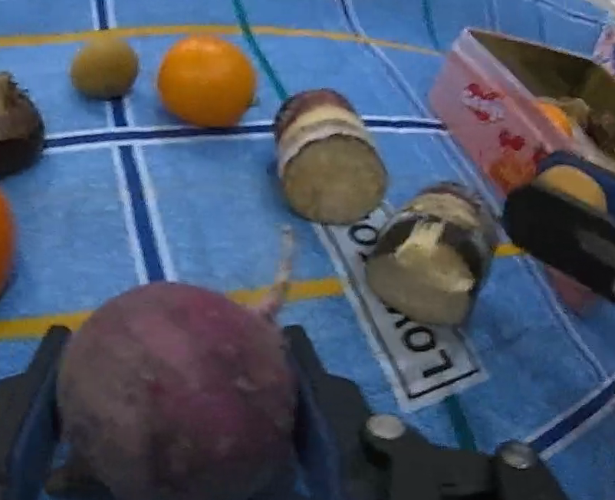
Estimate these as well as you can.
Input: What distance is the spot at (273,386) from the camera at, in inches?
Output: 3.4 inches.
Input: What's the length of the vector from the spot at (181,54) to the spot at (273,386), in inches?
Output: 5.3 inches.
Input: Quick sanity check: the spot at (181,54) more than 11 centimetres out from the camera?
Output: Yes.
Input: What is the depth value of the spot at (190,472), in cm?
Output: 7.3 centimetres.
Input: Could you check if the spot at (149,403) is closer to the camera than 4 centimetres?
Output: No.
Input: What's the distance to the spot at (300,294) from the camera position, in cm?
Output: 15.1 centimetres.
